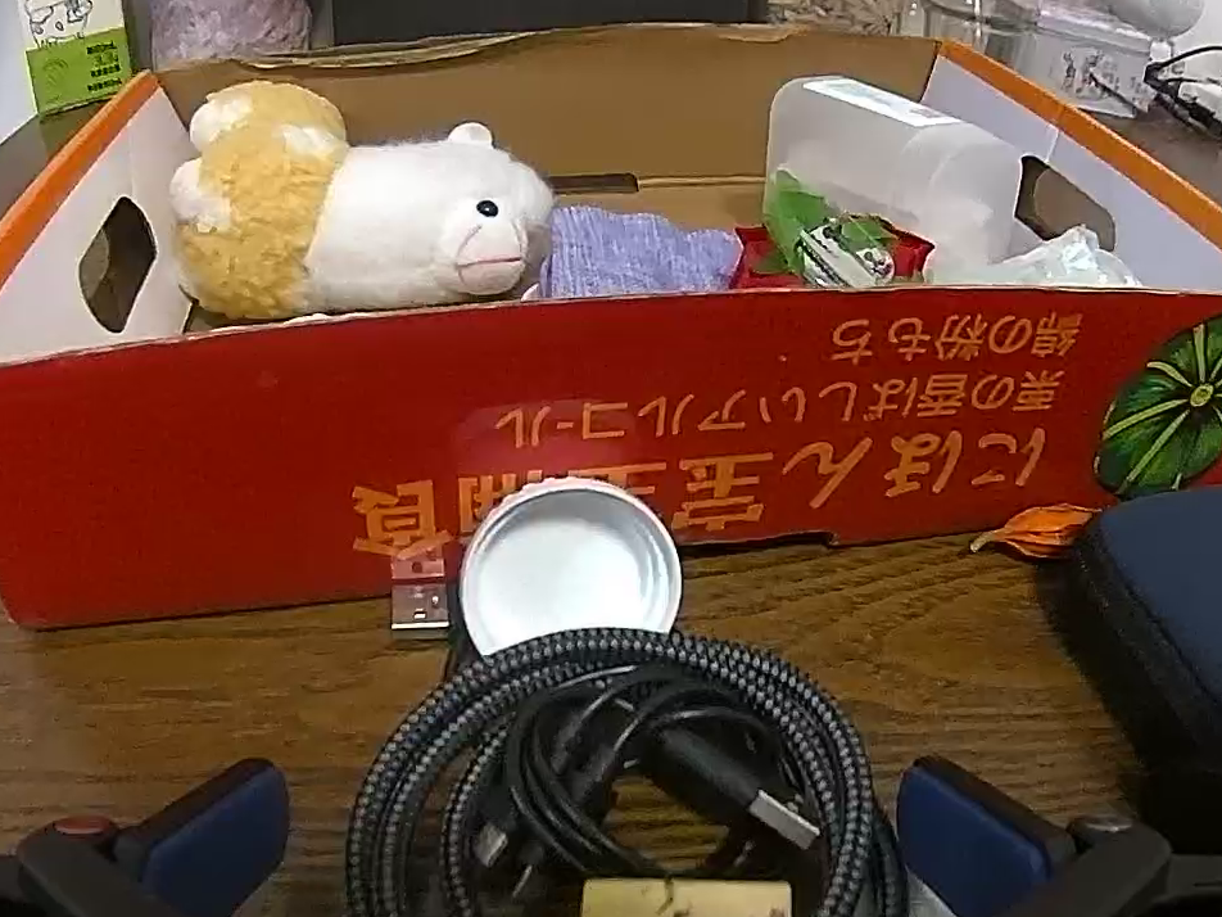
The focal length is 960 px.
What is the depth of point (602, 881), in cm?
13.8
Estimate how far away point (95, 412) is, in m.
0.159
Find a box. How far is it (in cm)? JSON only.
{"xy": [127, 461], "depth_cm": 16.8}
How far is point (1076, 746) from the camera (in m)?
0.181
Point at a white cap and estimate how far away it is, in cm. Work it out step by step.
Location: (570, 554)
Edge pixels: (461, 574), (675, 546)
Size in pixels = √((675 - 461)² + (574 - 546)²) = 216 px
Real size ≈ 4.1 cm
Distance from the camera = focal length × real size / size in pixels = 960 × 4.1 / 216 = 18.2 cm
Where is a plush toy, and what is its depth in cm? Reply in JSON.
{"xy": [292, 217], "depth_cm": 26.5}
